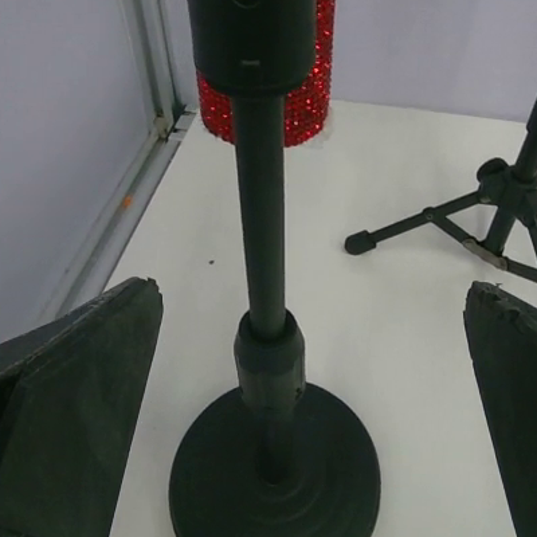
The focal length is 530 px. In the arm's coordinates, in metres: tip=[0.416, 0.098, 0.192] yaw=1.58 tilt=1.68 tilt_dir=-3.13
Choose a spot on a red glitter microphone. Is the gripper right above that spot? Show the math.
Red glitter microphone: at (306, 105)
Where the gripper would land: (312, 294)
Error right in the picture ≈ -0.003 m
Error up in the picture ≈ 0.035 m
Picture right, in the arm's axes = (cos(yaw), sin(yaw)) = (cos(1.58), sin(1.58)) = (-0.009, 1.000)
Picture up, in the arm's axes = (-sin(yaw), cos(yaw)) = (-1.000, -0.009)
Move = error right × picture right + error up × picture up = -0.003 × (-0.009, 1.000) + 0.035 × (-1.000, -0.009) = (-0.035, -0.003) m
Goal = tip + move = (0.416, 0.098) + (-0.035, -0.003) = (0.381, 0.095) m
Distance to move = √((-0.035)² + (-0.003)²) = 0.035 m
Lined up (within 0.02 m)? 0.035 ≥ 0.02, so no
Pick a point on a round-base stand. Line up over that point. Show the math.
Round-base stand: at (223, 505)
Where the gripper would land: (312, 294)
Error right in the picture ≈ -0.041 m
Error up in the picture ≈ -0.004 m
Picture right, in the arm's axes = (cos(yaw), sin(yaw)) = (cos(1.58), sin(1.58)) = (-0.009, 1.000)
Picture up, in the arm's axes = (-sin(yaw), cos(yaw)) = (-1.000, -0.009)
Move = error right × picture right + error up × picture up = -0.041 × (-0.009, 1.000) + (-0.004) × (-1.000, -0.009) = (0.004, -0.041) m
Goal = tip + move = (0.416, 0.098) + (0.004, -0.041) = (0.420, 0.057) m
Distance to move = √(0.004² + (-0.041)²) = 0.041 m
Already lined up (within 0.02 m)? 0.041 ≥ 0.02, so no
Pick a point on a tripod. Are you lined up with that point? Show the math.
Tripod: at (509, 187)
Where the gripper would land: (312, 294)
Error right in the picture ≈ 0.122 m
Error up in the picture ≈ 0.159 m
Picture right, in the arm's axes = (cos(yaw), sin(yaw)) = (cos(1.58), sin(1.58)) = (-0.009, 1.000)
Picture up, in the arm's axes = (-sin(yaw), cos(yaw)) = (-1.000, -0.009)
Move = error right × picture right + error up × picture up = 0.122 × (-0.009, 1.000) + 0.159 × (-1.000, -0.009) = (-0.160, 0.121) m
Goal = tip + move = (0.416, 0.098) + (-0.160, 0.121) = (0.256, 0.219) m
Distance to move = √((-0.160)² + 0.121²) = 0.201 m
Lined up (within 0.02 m)? 0.201 ≥ 0.02, so no
